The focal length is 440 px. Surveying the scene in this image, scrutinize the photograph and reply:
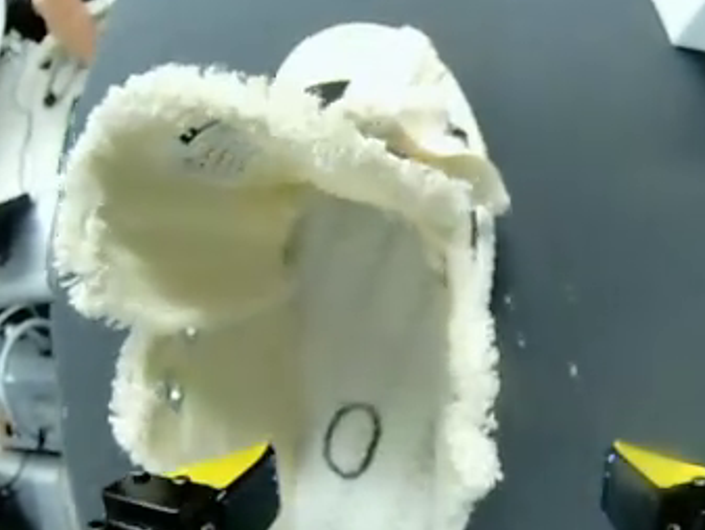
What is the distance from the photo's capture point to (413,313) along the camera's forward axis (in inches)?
7.01

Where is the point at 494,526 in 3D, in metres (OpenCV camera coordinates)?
(0.059, 0.116, 0.165)

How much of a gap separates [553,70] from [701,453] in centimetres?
21.4

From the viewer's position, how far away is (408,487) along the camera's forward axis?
162 mm

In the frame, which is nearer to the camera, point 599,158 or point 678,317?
point 678,317

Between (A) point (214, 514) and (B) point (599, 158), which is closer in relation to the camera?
(A) point (214, 514)

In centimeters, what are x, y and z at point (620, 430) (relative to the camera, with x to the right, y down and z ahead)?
(11.8, 7.5, 16.3)

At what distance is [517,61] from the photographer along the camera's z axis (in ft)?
0.672

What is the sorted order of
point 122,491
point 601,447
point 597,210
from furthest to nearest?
point 597,210 → point 601,447 → point 122,491

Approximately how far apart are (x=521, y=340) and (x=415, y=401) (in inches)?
2.12

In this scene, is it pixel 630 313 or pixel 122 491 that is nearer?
pixel 122 491

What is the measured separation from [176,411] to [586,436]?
0.165 meters

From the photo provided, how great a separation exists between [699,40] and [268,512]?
0.315 metres

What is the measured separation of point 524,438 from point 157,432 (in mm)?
147

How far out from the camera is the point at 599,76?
0.197 meters

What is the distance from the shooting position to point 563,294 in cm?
18.0

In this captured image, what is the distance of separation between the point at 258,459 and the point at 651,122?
236 millimetres

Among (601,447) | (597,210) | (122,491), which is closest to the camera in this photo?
(122,491)

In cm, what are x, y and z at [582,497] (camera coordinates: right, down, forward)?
(10.0, 10.5, 16.0)

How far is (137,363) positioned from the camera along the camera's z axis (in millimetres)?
98

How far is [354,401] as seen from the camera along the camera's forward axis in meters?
0.174

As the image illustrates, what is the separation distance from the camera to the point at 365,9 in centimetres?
22.7

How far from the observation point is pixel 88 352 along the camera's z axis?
0.707 feet
